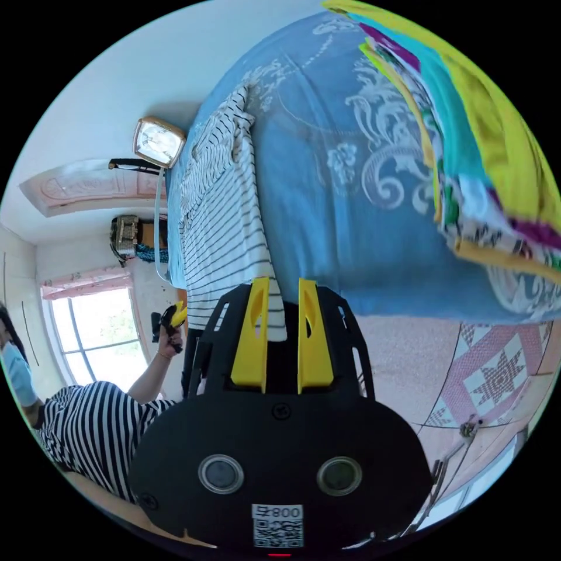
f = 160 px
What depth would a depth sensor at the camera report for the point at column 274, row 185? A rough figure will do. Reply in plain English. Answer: I'd say 254 mm.
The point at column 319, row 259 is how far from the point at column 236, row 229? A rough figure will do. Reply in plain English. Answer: Approximately 208 mm.
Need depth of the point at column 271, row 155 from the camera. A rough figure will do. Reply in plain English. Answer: Its depth is about 249 mm.
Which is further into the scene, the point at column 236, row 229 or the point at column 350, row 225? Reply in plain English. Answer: The point at column 236, row 229 is more distant.
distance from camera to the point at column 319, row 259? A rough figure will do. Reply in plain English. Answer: About 210 mm from the camera.
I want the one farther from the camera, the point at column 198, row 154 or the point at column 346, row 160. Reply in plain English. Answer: The point at column 198, row 154, by depth.
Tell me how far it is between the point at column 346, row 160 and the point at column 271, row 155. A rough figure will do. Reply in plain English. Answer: Roughly 160 mm in a straight line.
